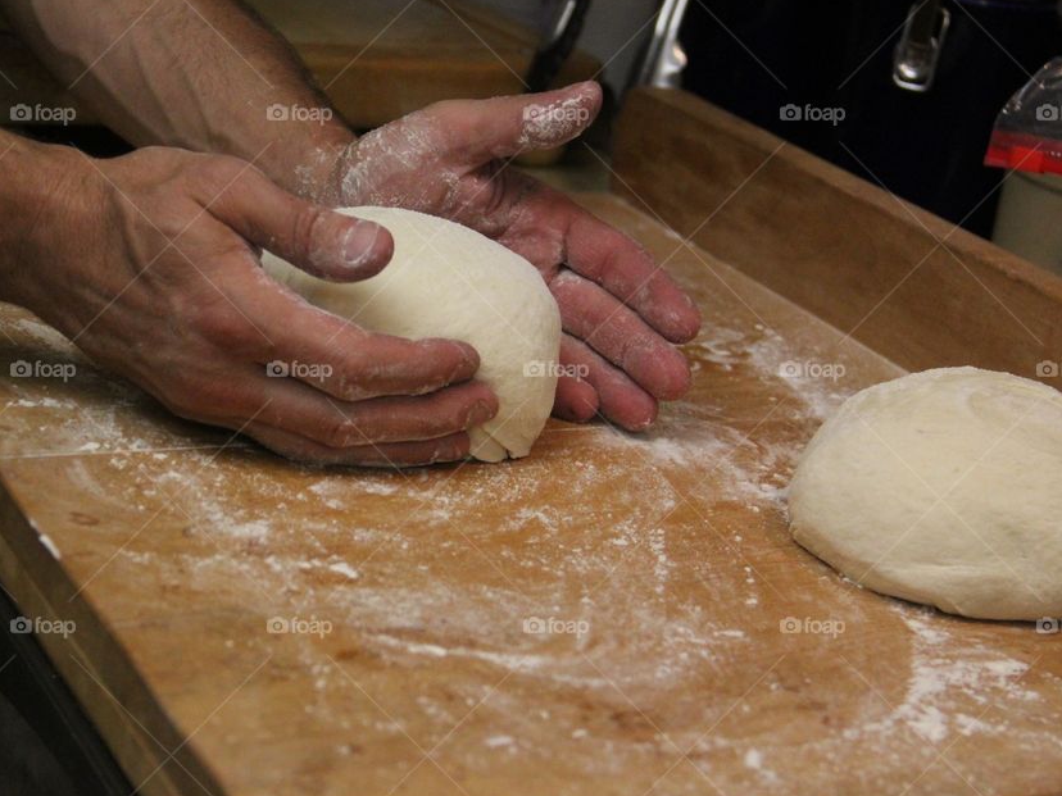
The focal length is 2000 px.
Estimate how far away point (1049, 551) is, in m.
0.78
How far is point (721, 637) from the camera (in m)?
0.74
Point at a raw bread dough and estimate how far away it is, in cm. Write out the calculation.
Location: (457, 309)
Opposite edges: (341, 212), (554, 389)
Span in the image = sqrt((554 - 341)^2 + (389 - 212)^2) = 277 px
Physical span ≈ 11.5 cm
Depth = focal length * physical span / span in the image = 2000 * 11.5 / 277 = 83.0 cm
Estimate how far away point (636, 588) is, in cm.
75.9
